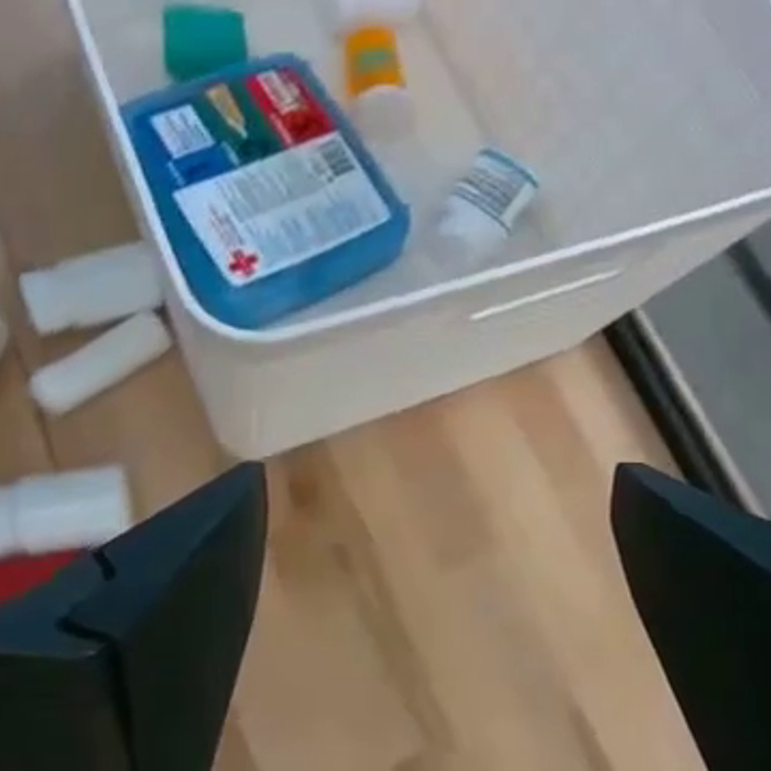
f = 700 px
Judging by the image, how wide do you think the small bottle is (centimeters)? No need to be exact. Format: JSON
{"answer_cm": 5}
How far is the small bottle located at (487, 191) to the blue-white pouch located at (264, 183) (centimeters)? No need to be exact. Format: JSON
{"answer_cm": 14}
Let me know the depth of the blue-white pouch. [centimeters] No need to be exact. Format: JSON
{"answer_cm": 40}
